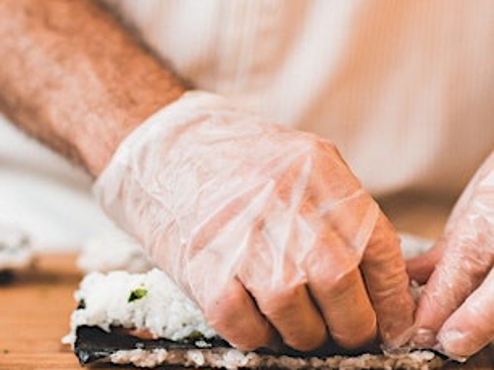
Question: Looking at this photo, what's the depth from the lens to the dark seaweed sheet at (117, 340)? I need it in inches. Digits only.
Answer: 37.8

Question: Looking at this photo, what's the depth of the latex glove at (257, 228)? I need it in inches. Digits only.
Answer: 36.1

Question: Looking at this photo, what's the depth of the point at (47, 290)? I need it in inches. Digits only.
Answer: 44.2

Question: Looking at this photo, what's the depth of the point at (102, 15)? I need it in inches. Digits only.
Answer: 45.7

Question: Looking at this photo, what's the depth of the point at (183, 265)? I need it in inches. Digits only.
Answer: 37.5

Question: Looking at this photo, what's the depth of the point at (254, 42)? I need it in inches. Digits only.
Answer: 45.5

